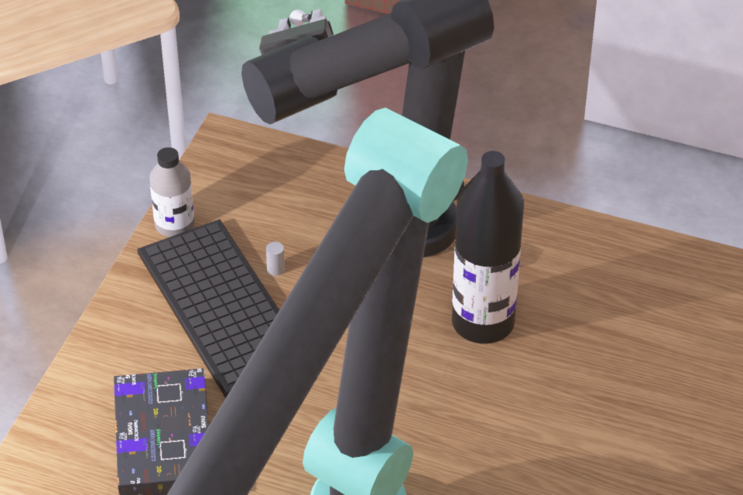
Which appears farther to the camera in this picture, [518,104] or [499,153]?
[518,104]

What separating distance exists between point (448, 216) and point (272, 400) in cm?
85.0

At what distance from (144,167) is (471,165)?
0.653m

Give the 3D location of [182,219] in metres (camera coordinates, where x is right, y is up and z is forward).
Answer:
(-0.272, 0.041, 2.877)

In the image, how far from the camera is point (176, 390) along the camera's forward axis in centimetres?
265.5

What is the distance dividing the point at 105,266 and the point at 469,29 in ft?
4.736

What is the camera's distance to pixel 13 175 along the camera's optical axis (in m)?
3.975

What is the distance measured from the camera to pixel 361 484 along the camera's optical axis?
2422 mm

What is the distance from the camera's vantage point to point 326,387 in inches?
106.45

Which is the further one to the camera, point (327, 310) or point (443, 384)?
point (443, 384)

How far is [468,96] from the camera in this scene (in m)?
4.139

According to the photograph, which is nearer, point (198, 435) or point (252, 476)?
point (252, 476)

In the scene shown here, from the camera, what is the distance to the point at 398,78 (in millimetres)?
4176

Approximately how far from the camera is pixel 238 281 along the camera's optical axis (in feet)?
9.238

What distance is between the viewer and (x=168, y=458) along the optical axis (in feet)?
8.457

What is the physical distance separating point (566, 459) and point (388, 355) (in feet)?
1.315

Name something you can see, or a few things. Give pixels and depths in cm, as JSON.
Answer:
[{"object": "box", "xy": [157, 428], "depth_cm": 261.2}, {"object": "bottle", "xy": [487, 254], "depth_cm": 262.8}]

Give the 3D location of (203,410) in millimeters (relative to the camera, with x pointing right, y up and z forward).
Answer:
(-220, -214, 2632)
